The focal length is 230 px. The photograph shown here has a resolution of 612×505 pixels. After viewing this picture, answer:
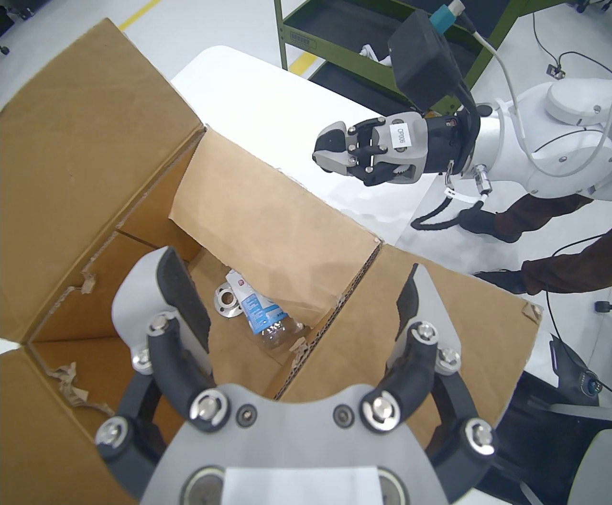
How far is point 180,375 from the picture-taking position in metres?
0.067

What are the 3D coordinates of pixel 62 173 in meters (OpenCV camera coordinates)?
(-0.222, -0.077, 0.201)

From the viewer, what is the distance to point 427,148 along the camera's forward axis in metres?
0.225

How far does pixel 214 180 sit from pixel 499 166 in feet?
1.003

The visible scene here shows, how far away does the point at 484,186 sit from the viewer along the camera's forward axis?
0.222 meters

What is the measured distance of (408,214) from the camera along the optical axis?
0.390 metres

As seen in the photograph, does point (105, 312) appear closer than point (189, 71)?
Yes

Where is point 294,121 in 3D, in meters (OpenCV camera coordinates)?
(-0.005, -0.265, 0.449)

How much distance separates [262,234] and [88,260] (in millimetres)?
195

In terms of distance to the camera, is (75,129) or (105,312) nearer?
(75,129)

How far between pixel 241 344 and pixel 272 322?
0.318 feet

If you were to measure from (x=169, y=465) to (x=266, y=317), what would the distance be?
0.238 meters

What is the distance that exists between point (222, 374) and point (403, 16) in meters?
1.245

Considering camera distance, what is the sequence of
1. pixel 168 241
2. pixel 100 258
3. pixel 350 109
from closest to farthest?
pixel 100 258 → pixel 168 241 → pixel 350 109

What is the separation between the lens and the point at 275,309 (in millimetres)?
291

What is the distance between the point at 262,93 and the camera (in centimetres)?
47.0

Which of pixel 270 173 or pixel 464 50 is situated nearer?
pixel 270 173

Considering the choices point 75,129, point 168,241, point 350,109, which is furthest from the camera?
point 350,109

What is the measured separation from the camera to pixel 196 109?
464 millimetres

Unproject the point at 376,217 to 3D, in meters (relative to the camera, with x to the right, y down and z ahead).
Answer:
(0.137, -0.062, 0.392)

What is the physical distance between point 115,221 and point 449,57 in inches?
13.26

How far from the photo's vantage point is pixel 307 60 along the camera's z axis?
4.413ft

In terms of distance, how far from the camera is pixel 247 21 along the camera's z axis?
144.0 centimetres
